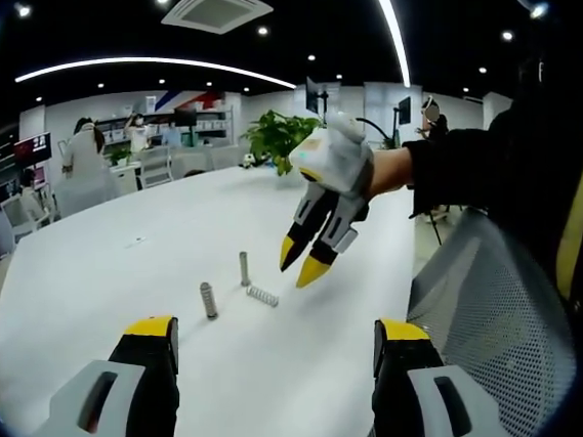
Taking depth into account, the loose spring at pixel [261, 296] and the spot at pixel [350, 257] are 19.9 cm apart.
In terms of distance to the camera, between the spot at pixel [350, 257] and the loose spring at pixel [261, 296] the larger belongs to the spot at pixel [350, 257].
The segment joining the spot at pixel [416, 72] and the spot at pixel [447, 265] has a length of 535.9 cm.
